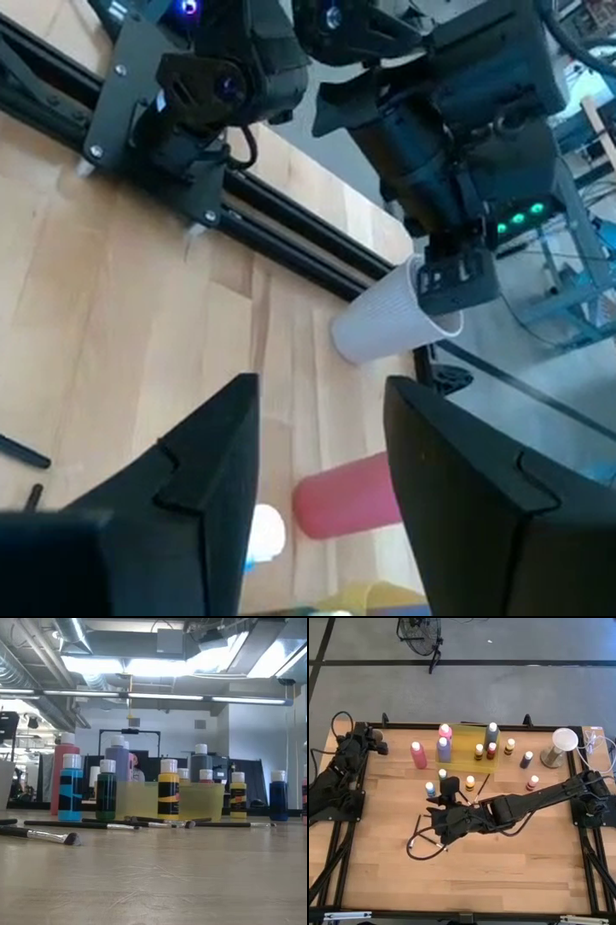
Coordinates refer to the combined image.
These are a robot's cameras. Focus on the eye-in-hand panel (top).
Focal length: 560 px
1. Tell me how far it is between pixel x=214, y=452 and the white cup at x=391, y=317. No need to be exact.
Roughly 45 centimetres.
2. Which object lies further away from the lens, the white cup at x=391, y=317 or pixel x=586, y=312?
It's pixel x=586, y=312.
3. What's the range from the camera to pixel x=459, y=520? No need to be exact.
The depth is 7 centimetres.
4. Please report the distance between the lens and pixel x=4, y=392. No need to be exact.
Close to 31 centimetres.
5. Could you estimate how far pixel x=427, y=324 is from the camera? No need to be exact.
Around 49 centimetres.
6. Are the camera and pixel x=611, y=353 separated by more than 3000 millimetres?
yes
